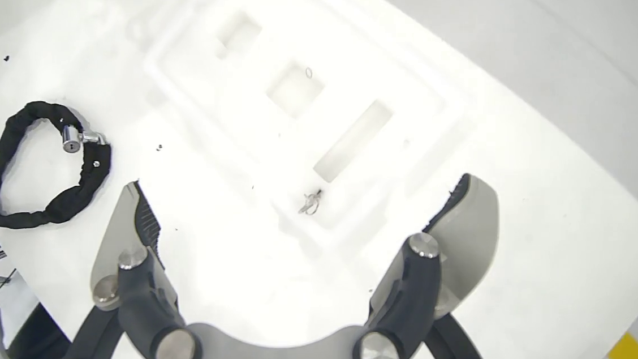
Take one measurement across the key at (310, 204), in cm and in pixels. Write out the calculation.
Real size ≈ 2.8 cm
Opposite edges: (306, 214), (317, 189)
Apparent size = √((317 − 306)² + (214 − 189)²) = 27 px
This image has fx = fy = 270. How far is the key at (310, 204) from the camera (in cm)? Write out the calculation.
Depth = focal length × real size / apparent size = 270 × 2.8 / 27 = 28.0 cm
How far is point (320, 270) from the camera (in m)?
0.303
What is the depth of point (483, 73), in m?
0.273
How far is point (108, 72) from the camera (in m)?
0.363
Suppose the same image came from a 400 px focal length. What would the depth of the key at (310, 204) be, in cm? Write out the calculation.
Depth = focal length × real size / apparent size = 400 × 2.8 / 27 = 41.5 cm
